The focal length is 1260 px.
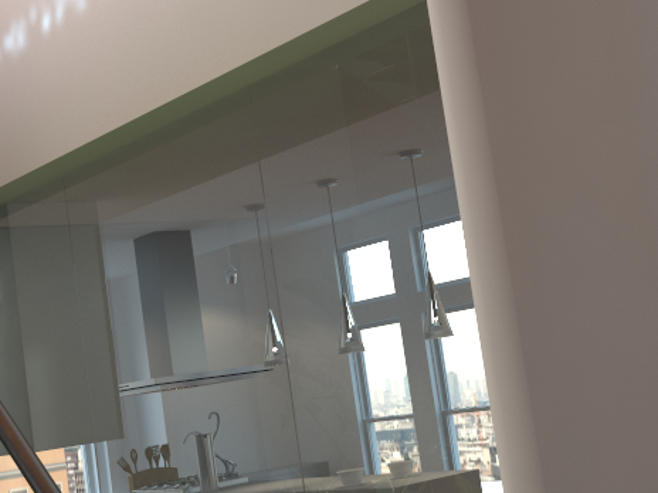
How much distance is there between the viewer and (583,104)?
1512 mm

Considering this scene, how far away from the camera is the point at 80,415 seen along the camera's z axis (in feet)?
14.9

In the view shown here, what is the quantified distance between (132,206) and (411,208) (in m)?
1.37

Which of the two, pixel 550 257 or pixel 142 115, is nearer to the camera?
pixel 550 257

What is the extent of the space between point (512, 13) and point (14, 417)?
385cm

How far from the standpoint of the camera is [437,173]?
304 centimetres

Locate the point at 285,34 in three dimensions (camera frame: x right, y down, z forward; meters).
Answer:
(-0.11, -0.55, 3.25)

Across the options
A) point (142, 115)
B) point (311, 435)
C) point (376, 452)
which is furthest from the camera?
point (142, 115)

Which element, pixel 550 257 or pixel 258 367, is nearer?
pixel 550 257

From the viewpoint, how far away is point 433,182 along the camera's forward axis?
3.06m

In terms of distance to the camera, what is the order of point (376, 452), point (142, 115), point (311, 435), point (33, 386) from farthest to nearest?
point (33, 386)
point (142, 115)
point (311, 435)
point (376, 452)

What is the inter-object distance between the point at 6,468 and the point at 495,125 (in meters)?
3.94

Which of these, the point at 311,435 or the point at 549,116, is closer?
the point at 549,116

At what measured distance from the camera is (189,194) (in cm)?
392

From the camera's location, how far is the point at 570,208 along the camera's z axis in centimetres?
151

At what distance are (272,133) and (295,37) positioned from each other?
411 mm

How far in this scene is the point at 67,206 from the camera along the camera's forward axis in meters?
4.55

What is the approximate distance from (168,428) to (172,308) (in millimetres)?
395

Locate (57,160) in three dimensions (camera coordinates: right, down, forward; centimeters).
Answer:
(-93, -29, 433)

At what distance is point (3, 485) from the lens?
508 centimetres

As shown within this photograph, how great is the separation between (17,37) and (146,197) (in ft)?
2.80

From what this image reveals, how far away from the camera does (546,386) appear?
1.52m

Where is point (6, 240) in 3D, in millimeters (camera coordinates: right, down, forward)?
(-1268, -26, 4970)
